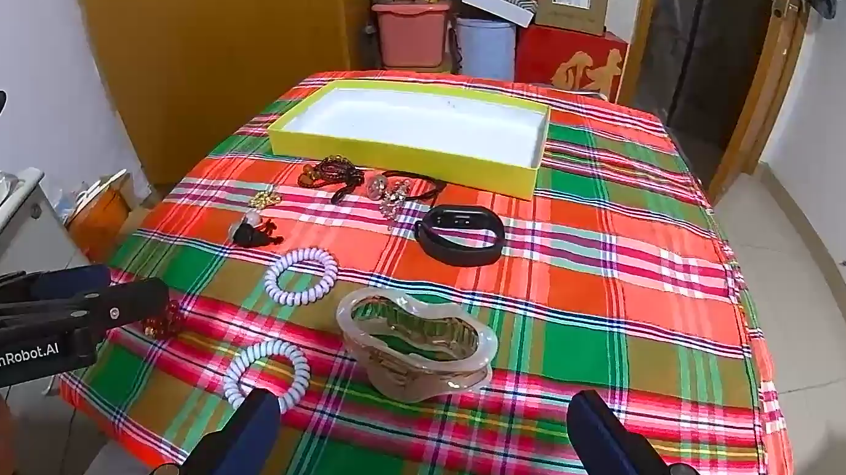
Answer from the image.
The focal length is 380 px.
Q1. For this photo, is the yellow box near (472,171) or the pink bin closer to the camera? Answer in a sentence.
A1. The nearer one is the yellow box.

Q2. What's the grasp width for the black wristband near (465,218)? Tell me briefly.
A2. Something like 6.7 centimeters.

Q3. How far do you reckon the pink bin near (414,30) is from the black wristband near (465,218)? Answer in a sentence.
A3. It's about 92.6 centimeters.

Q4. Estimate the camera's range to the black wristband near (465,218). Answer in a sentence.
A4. I'd estimate 28.8 centimeters.

